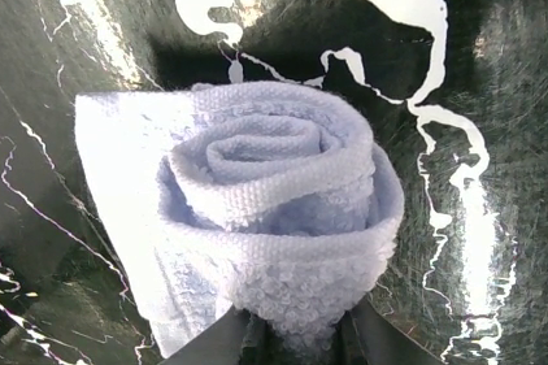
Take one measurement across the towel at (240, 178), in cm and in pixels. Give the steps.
Real size ≈ 5.4 cm
Edge pixels: (233, 85), (250, 309)
Size in the image = √((250 - 233)² + (309 - 85)²) = 225 px
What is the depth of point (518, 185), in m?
0.145
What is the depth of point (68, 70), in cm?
14.5
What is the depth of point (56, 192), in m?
0.183
